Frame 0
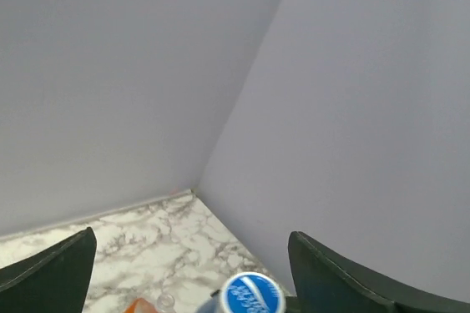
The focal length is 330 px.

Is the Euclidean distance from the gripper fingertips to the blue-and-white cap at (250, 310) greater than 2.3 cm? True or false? True
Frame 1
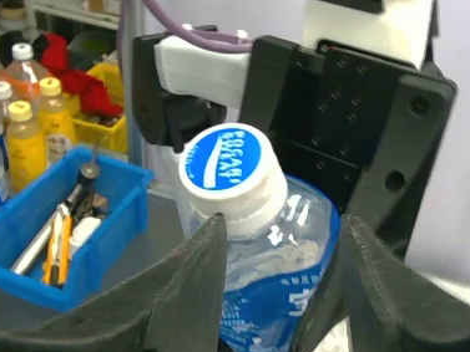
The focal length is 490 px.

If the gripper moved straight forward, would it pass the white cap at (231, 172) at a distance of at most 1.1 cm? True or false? False
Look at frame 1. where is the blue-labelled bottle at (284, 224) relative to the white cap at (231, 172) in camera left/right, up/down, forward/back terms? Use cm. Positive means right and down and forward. [1.4, 1.9, 2.4]
